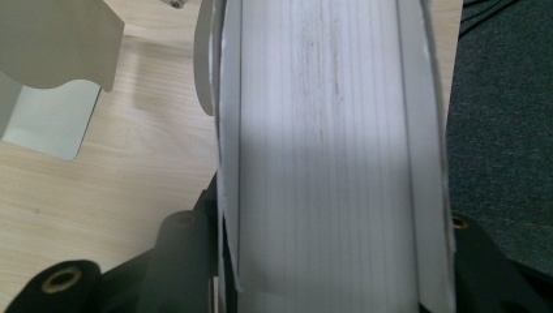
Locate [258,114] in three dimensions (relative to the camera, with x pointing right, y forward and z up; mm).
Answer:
(-4, 70, 10)

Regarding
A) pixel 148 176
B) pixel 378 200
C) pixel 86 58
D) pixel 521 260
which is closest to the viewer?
pixel 378 200

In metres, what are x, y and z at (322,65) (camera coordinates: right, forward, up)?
(0.012, 0.070, 0.022)

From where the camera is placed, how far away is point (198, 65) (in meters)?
0.15

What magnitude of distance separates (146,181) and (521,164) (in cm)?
110.9

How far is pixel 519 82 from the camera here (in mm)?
930

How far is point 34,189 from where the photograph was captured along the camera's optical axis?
0.29 metres

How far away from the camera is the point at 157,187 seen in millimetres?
288

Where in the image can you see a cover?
[224, 163]

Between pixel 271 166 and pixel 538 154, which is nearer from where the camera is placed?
pixel 271 166

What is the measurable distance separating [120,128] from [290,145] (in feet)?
0.93

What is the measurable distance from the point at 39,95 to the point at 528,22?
1.33m

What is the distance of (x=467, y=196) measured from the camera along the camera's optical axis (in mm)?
907

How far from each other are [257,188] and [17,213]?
350 mm

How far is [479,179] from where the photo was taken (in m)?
0.91

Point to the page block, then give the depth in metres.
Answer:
[326, 150], 0.068 metres

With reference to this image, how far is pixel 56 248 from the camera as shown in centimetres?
28.6

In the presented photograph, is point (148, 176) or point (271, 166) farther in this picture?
point (148, 176)

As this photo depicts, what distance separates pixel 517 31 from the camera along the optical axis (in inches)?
37.25
